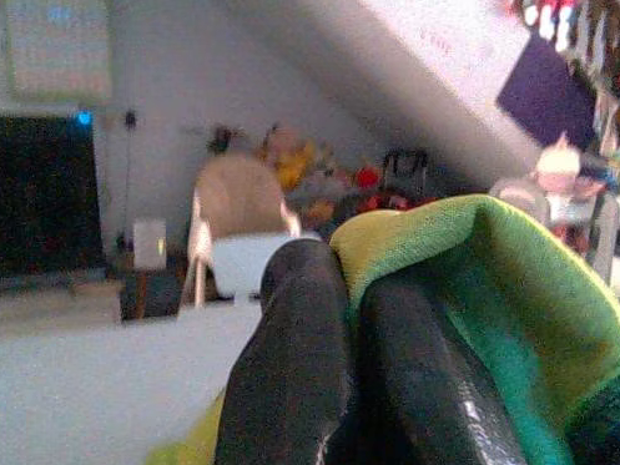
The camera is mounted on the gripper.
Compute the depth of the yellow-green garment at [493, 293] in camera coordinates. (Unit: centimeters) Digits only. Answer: 8.4
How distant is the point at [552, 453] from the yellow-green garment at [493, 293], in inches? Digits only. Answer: 1.0
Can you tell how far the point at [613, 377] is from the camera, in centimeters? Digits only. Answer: 7.5
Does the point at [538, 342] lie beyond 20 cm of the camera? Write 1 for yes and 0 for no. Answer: 0
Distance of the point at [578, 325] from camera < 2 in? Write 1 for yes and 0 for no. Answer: 0
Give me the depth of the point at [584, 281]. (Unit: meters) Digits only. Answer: 0.078
